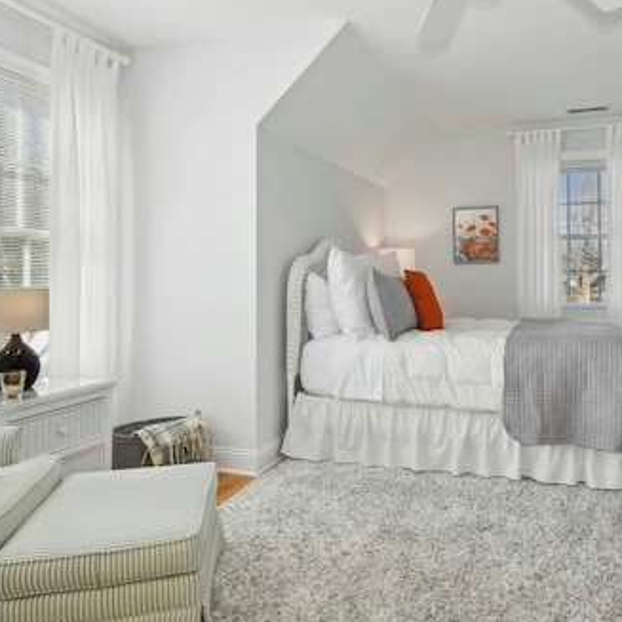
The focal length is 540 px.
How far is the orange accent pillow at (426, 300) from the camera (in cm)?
362.5
